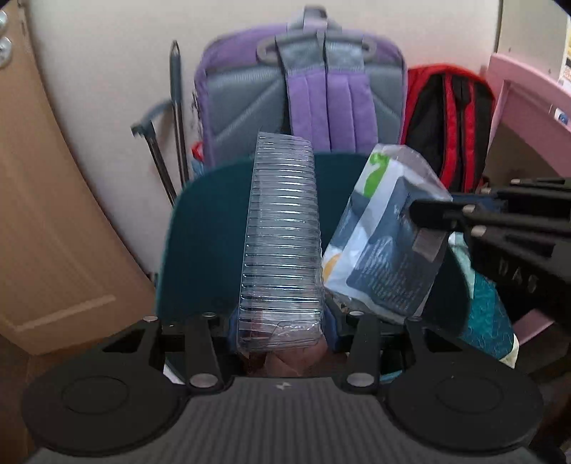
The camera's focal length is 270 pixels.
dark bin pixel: (x=207, y=228)
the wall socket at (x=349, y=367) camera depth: Not in the image
